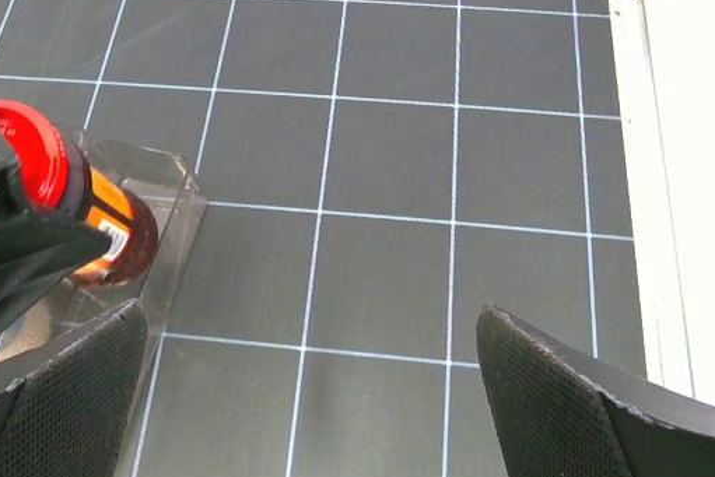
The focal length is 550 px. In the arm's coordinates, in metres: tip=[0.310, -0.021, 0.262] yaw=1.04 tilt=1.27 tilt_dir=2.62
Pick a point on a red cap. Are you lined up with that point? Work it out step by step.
Red cap: pixel (24, 126)
Going straight down, the gripper lands at: (329, 416)
Offset right in the image ≈ -0.125 m
Offset up in the image ≈ 0.096 m
Image right, in the arm's axes = (cos(yaw), sin(yaw)) = (cos(1.04), sin(1.04)) = (0.506, 0.862)
Image up, in the arm's axes = (-sin(yaw), cos(yaw)) = (-0.862, 0.506)
Move = offset right · image right + offset up · image up = -0.125 · (0.506, 0.862) + 0.096 · (-0.862, 0.506) = (-0.146, -0.059) m
New position = tip + move = (0.310, -0.021) + (-0.146, -0.059) = (0.164, -0.080) m
Distance to move = √((-0.146)² + (-0.059)²) = 0.157 m
Lined up (within 0.02 m)? 0.157 ≥ 0.02, so no
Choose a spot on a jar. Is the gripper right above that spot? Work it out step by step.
Jar: pixel (60, 182)
Going straight down, the gripper lands at: (329, 416)
Offset right in the image ≈ -0.111 m
Offset up in the image ≈ 0.075 m
Image right, in the arm's axes = (cos(yaw), sin(yaw)) = (cos(1.04), sin(1.04)) = (0.506, 0.862)
Image up, in the arm's axes = (-sin(yaw), cos(yaw)) = (-0.862, 0.506)
Move = offset right · image right + offset up · image up = -0.111 · (0.506, 0.862) + 0.075 · (-0.862, 0.506) = (-0.121, -0.058) m
New position = tip + move = (0.310, -0.021) + (-0.121, -0.058) = (0.189, -0.079) m
Distance to move = √((-0.121)² + (-0.058)²) = 0.134 m
Lined up (within 0.02 m)? 0.134 ≥ 0.02, so no
